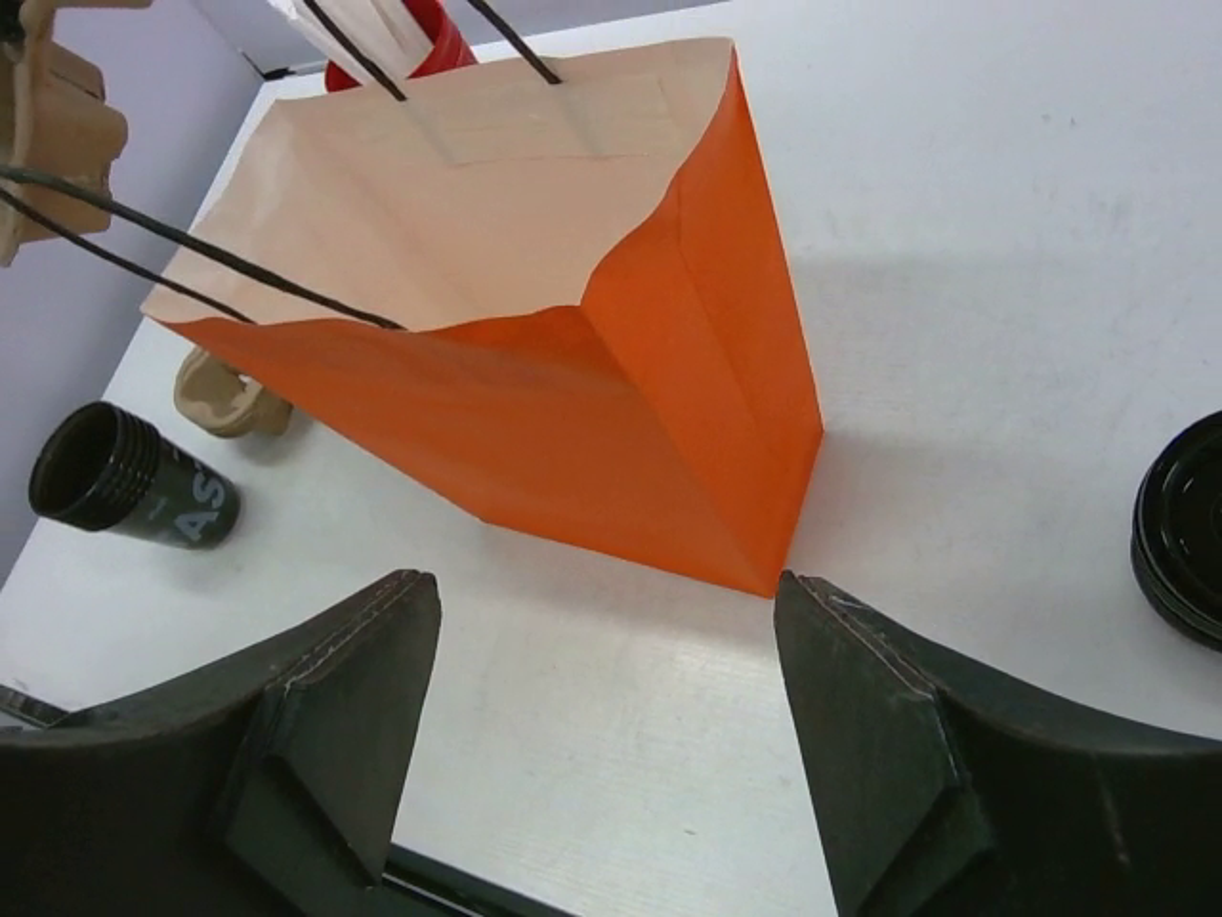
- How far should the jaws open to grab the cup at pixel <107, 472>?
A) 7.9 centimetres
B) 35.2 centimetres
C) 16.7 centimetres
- A)
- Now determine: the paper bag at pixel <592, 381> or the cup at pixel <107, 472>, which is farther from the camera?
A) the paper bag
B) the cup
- B)
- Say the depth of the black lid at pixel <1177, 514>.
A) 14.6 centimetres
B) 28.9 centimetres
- B)
